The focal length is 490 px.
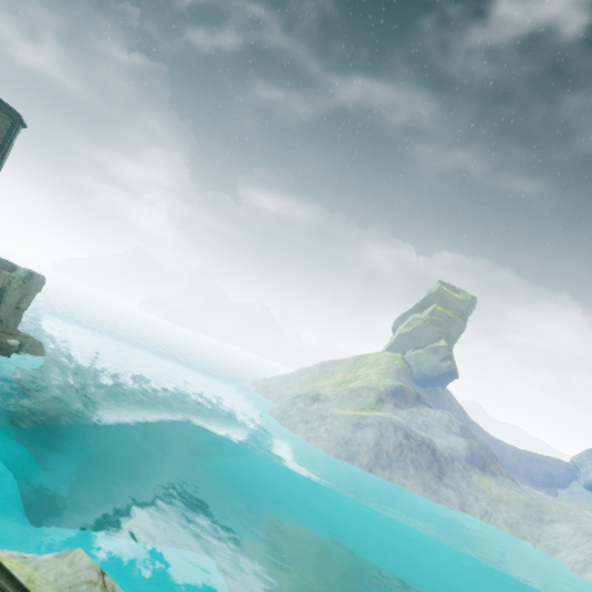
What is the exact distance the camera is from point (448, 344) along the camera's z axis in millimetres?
73521

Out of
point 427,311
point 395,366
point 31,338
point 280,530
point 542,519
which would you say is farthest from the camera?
point 427,311

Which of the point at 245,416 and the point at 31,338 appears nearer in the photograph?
the point at 31,338

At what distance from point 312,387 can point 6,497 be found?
2161 inches

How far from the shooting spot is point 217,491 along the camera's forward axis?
118ft

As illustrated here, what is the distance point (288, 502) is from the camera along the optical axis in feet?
122

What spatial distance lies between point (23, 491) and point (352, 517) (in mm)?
21806

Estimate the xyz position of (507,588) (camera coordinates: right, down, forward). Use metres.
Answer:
(13.58, 18.99, 34.73)

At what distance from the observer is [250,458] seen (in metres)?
40.9

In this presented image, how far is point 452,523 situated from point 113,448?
28523 millimetres

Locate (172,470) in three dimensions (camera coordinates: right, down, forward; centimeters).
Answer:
(-1017, 1400, 3972)

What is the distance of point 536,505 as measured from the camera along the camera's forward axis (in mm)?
43427

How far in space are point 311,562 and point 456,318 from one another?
50979 mm

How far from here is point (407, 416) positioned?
51.5 m

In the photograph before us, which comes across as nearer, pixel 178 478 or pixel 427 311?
pixel 178 478

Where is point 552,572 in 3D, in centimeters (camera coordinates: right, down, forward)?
(1729, 1875, 3644)

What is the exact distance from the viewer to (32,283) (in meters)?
35.6

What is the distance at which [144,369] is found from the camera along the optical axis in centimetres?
7763

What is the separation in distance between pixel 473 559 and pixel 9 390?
3336cm

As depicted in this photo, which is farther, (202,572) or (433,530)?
(433,530)

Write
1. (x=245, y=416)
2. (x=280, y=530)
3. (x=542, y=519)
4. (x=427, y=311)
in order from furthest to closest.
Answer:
1. (x=427, y=311)
2. (x=245, y=416)
3. (x=542, y=519)
4. (x=280, y=530)

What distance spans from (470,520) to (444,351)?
108ft

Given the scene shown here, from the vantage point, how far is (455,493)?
141 ft
